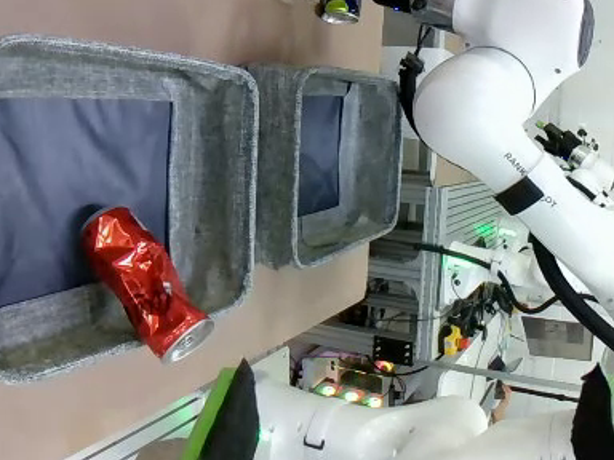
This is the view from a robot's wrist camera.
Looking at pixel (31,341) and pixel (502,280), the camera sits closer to pixel (31,341).
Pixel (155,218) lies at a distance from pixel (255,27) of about 0.253m.
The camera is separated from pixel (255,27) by 0.638m.
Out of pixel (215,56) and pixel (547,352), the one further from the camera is pixel (547,352).
